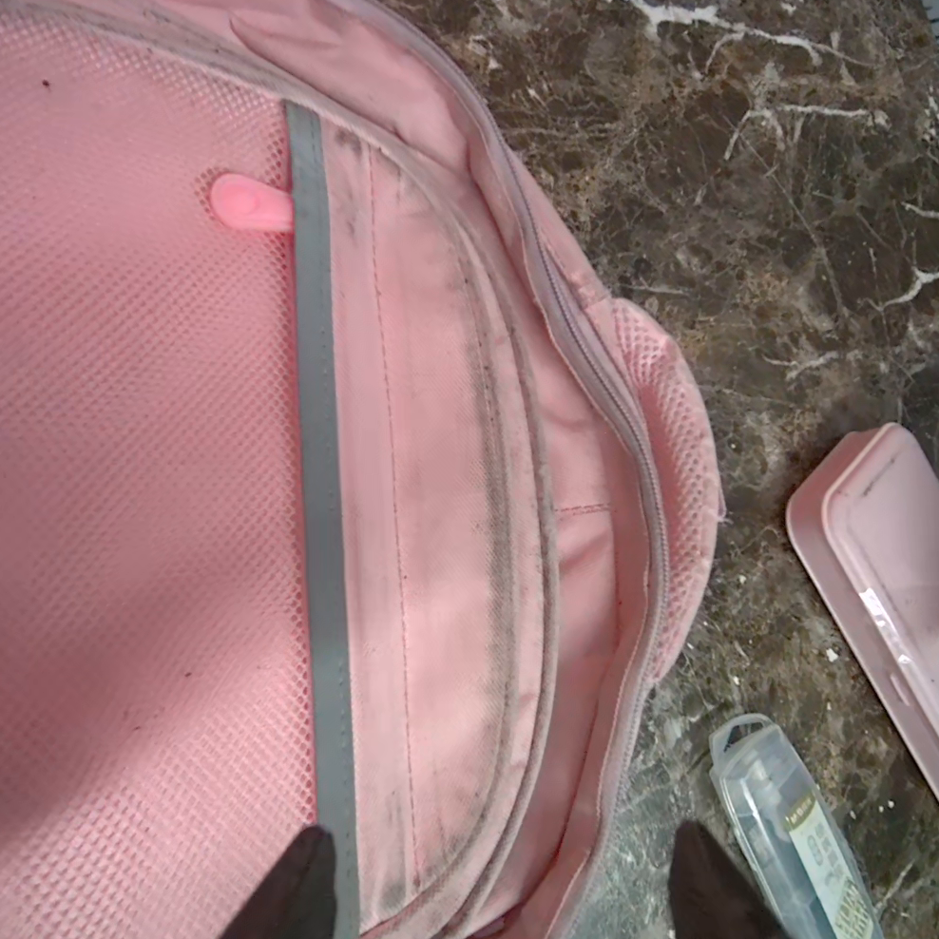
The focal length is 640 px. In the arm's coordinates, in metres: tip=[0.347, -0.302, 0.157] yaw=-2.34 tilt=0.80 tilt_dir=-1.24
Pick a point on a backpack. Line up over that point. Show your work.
Backpack: at (220, 538)
Spot straight below the gripper: (362, 773)
Offset right in the picture ~ -0.037 m
Offset up in the picture ~ 0.053 m
Picture right, in the arm's axes = (cos(yaw), sin(yaw)) = (cos(-2.34), sin(-2.34)) = (-0.696, -0.718)
Picture up, in the arm's axes = (-sin(yaw), cos(yaw)) = (0.718, -0.696)
Move = offset right * picture right + offset up * picture up = -0.037 * (-0.696, -0.718) + 0.053 * (0.718, -0.696) = (0.064, -0.010) m
Target = tip + move = (0.347, -0.302) + (0.064, -0.010) = (0.411, -0.312) m
Length of the move = sqrt(0.064**2 + (-0.010)**2) = 0.065 m
Already lined up (within 0.02 m)? 0.065 >= 0.02, so no
